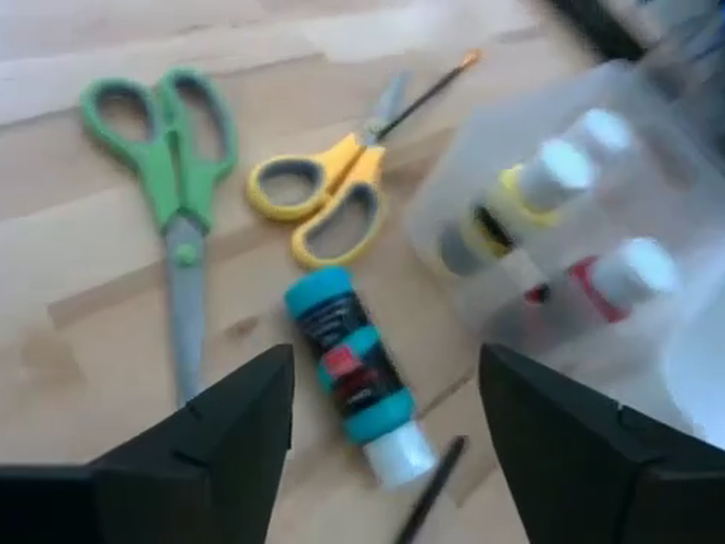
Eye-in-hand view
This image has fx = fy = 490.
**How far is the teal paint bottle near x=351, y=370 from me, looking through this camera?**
21.8 cm

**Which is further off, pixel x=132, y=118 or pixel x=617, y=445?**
pixel x=132, y=118

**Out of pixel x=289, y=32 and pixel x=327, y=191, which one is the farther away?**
pixel x=289, y=32

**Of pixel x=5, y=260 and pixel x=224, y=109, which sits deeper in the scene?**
pixel x=224, y=109

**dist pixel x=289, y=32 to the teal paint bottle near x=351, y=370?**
25.4 cm

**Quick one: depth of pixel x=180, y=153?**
25.3 cm

